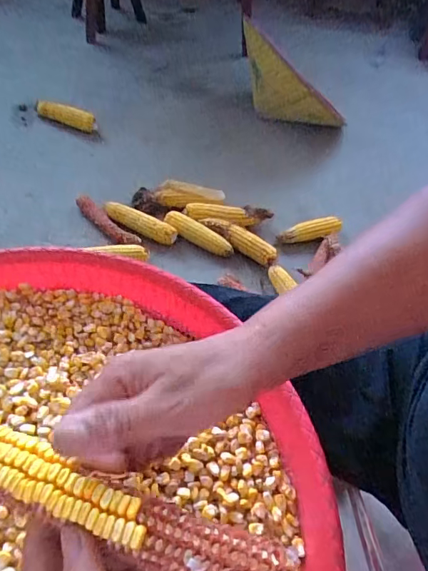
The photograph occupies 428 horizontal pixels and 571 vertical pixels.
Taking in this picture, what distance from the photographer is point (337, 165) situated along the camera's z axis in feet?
5.228

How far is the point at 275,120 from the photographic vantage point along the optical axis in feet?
4.598

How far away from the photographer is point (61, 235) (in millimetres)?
1108

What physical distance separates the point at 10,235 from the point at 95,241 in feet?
0.678

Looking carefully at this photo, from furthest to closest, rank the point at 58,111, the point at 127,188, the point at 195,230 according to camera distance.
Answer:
the point at 127,188, the point at 58,111, the point at 195,230

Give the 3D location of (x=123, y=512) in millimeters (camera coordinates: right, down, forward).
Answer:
(-43, 107, 210)

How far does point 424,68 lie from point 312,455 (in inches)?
83.85

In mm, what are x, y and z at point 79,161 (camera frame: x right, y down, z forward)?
(-407, -375, 1342)

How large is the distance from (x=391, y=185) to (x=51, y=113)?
4.132ft

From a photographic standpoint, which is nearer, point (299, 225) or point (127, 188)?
point (299, 225)

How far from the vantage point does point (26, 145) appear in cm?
125.9

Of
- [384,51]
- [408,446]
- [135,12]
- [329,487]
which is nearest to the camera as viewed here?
[329,487]

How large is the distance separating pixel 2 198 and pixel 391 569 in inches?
45.57

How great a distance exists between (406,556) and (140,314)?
0.587 m

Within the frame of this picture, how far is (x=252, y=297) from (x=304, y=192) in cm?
120.8

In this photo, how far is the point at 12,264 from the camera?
0.429 meters

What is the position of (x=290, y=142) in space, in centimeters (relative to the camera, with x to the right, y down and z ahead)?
(25.0, -46.6, 144.5)

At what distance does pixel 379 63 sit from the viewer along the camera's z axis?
199.9 cm

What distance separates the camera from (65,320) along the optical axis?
43.3 centimetres

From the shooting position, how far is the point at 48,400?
14.87 inches

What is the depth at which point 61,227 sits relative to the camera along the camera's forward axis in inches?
43.70

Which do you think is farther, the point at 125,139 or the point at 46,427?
the point at 125,139
